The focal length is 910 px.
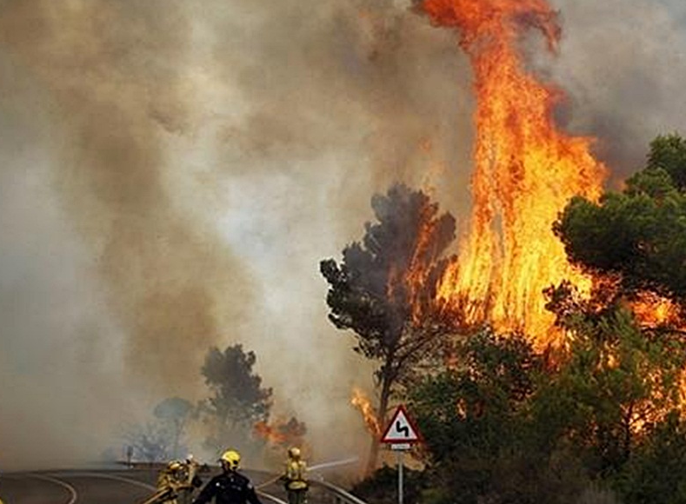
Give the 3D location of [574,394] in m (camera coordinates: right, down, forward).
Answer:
(4.46, 2.76, 17.66)

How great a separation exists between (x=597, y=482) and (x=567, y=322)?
12.6 metres

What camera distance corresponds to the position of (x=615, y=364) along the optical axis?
17735 mm

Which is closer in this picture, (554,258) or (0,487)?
(554,258)

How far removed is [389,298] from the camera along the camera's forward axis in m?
44.8

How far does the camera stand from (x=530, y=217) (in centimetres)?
3601

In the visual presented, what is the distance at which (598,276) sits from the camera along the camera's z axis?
28664mm

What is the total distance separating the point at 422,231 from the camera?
46.1 meters

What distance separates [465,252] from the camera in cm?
4255

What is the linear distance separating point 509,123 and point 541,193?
4246mm

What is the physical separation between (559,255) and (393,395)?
10.2 metres

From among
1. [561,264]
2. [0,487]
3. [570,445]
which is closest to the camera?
[570,445]

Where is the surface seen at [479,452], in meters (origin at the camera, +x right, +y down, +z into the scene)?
(3.22, 4.74, 21.53)

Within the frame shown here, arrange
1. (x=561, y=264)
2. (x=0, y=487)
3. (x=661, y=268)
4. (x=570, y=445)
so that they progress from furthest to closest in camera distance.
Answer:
(x=0, y=487), (x=561, y=264), (x=661, y=268), (x=570, y=445)

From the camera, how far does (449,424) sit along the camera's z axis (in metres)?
26.2

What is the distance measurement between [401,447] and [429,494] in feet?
10.4

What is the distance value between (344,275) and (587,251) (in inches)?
730

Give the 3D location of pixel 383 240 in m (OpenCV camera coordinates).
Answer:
(2.03, -0.58, 45.43)

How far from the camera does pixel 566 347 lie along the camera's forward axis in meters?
23.3

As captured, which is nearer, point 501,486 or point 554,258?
point 501,486

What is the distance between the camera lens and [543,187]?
3690cm

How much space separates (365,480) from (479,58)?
20.3m

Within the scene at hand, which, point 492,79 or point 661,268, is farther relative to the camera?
point 492,79
